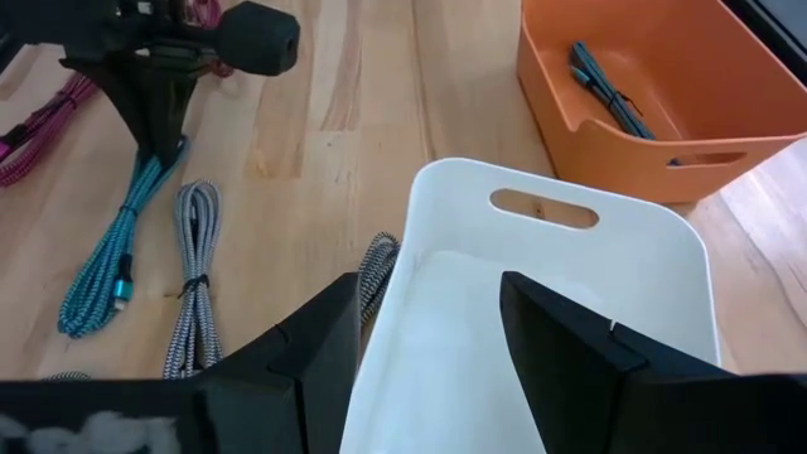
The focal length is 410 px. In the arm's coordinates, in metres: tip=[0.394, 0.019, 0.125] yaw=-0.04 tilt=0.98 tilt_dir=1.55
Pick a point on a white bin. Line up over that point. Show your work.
White bin: pixel (438, 402)
Going straight down, the gripper lands at: (428, 406)
Error right in the picture ≈ 0.005 m
Error up in the picture ≈ 0.002 m
Picture right, in the arm's axes = (cos(yaw), sin(yaw)) = (cos(-0.04), sin(-0.04)) = (0.999, -0.040)
Picture up, in the arm's axes = (-sin(yaw), cos(yaw)) = (0.040, 0.999)
Move = error right · picture right + error up · picture up = 0.005 · (0.999, -0.040) + 0.002 · (0.040, 0.999) = (0.005, 0.002) m
Goal = tip + move = (0.394, 0.019) + (0.005, 0.002) = (0.399, 0.021) m
Length of the move = √(0.005² + 0.002²) = 0.005 m
Lined up to begin with (within 0.02 m)? 0.005 < 0.02, so yes
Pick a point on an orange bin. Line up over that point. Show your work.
Orange bin: pixel (713, 90)
Going straight down, the gripper lands at: (428, 406)
Error right in the picture ≈ 0.222 m
Error up in the picture ≈ 0.218 m
Picture right, in the arm's axes = (cos(yaw), sin(yaw)) = (cos(-0.04), sin(-0.04)) = (0.999, -0.040)
Picture up, in the arm's axes = (-sin(yaw), cos(yaw)) = (0.040, 0.999)
Move = error right · picture right + error up · picture up = 0.222 · (0.999, -0.040) + 0.218 · (0.040, 0.999) = (0.230, 0.209) m
Goal = tip + move = (0.394, 0.019) + (0.230, 0.209) = (0.624, 0.228) m
Length of the move = √(0.230² + 0.209²) = 0.311 m
Lined up to begin with (within 0.02 m)? 0.311 ≥ 0.02, so no
